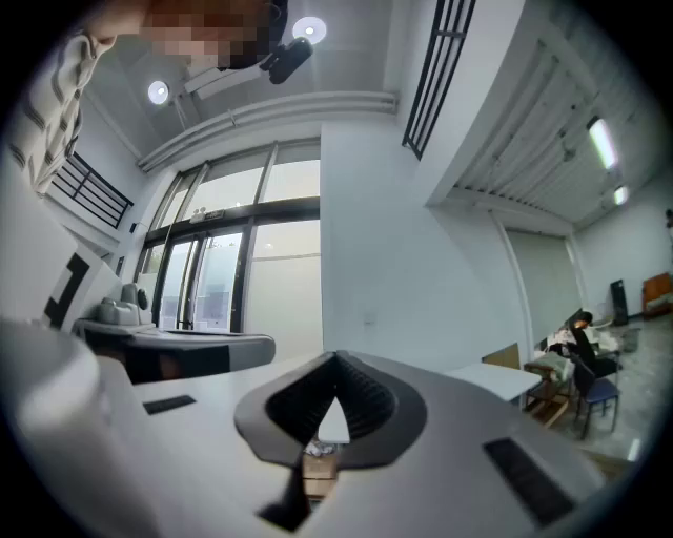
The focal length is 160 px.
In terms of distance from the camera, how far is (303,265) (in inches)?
66.04

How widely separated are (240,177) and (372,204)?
220.0 cm

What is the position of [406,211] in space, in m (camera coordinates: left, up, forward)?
(-0.705, 0.608, 1.511)

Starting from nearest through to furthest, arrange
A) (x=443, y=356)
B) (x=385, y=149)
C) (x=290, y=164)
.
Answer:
(x=443, y=356) → (x=385, y=149) → (x=290, y=164)

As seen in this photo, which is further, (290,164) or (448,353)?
(290,164)

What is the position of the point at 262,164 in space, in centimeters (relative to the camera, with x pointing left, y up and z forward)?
(127.3, 179.4, 224.5)

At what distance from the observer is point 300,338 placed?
56.79 inches

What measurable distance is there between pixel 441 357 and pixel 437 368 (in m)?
0.09

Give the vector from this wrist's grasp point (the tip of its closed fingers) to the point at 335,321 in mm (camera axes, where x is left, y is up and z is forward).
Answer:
(8, -335, 1085)

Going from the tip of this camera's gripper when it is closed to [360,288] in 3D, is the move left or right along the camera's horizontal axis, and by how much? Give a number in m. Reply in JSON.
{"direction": "right", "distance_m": 0.186}

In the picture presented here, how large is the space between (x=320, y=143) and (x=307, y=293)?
2.67 m

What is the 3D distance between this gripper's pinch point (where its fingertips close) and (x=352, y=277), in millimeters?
1199

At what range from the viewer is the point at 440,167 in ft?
3.86

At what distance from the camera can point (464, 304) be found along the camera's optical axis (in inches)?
47.64

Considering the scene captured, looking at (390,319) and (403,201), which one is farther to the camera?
(403,201)

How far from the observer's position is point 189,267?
1.60 meters

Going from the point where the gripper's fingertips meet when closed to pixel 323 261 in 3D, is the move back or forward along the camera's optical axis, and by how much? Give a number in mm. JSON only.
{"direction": "forward", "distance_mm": 1236}

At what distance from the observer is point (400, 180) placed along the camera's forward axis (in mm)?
1660

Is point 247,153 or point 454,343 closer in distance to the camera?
point 454,343

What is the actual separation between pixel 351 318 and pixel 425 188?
1.55 m

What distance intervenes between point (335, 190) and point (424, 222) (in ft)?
3.21

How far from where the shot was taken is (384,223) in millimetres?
1463

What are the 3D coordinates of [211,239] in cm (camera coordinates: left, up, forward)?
(168.1, 42.3, 178.0)

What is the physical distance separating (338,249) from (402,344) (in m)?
0.94

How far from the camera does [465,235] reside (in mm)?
1431

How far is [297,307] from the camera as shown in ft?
5.05

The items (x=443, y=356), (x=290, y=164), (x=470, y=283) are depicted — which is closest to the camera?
(x=443, y=356)
